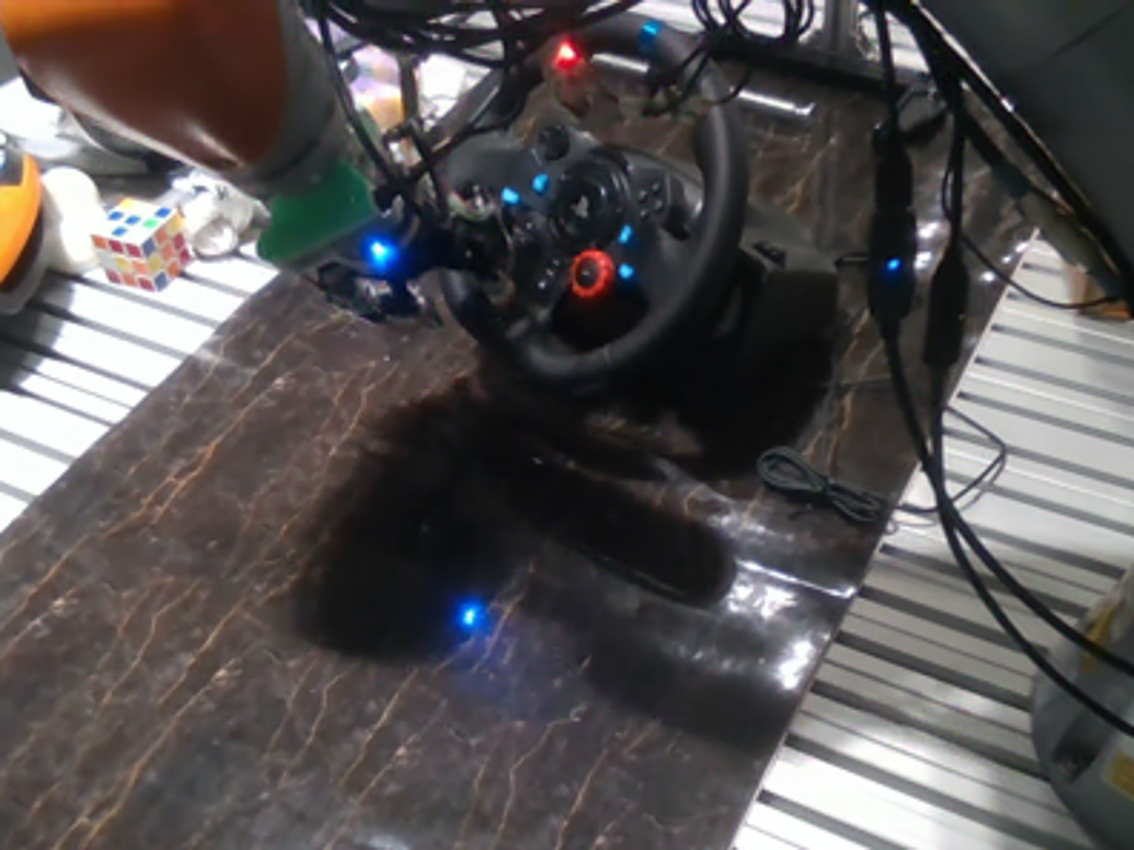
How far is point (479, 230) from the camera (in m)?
0.924
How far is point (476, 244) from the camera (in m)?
0.968
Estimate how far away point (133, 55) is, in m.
0.630
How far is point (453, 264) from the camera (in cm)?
94.0
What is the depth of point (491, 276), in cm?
98.3
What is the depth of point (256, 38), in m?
0.673
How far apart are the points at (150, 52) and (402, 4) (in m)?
0.136
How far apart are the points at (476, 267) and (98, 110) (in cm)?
33.2
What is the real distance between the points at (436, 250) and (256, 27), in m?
0.269
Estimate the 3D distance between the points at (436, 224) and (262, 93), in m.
0.221
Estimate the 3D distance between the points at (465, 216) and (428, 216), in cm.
3.5
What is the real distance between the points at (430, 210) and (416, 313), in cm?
11.7
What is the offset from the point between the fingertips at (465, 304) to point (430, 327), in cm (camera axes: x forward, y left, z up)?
-0.4, 2.6, -1.8
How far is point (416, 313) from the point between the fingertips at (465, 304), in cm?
4.4
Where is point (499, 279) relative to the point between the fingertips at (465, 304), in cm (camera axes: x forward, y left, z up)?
-3.0, -3.0, 1.5
